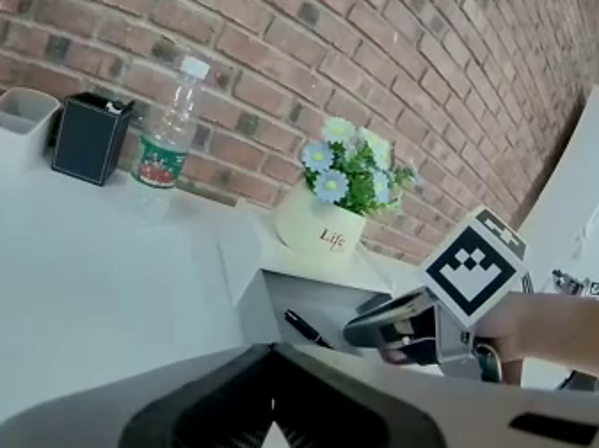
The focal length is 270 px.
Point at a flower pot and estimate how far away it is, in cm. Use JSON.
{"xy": [317, 230], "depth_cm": 33.3}
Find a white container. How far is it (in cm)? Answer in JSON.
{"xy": [20, 150], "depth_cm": 29.0}
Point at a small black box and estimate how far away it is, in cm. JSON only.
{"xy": [95, 121], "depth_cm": 33.7}
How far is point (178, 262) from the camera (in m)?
0.334
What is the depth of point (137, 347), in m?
0.207
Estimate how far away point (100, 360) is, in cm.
17.9
